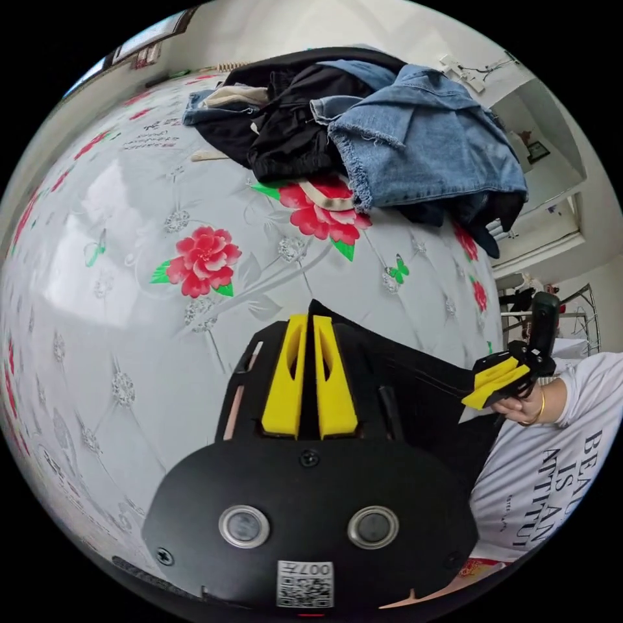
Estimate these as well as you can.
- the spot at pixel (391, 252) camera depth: 12.0 inches.
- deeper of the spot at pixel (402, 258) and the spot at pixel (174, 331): The spot at pixel (402, 258).
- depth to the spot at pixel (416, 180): 10.0 inches.
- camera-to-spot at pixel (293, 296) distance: 9.0 inches.
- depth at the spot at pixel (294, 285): 9.1 inches.
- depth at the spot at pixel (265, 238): 9.2 inches.
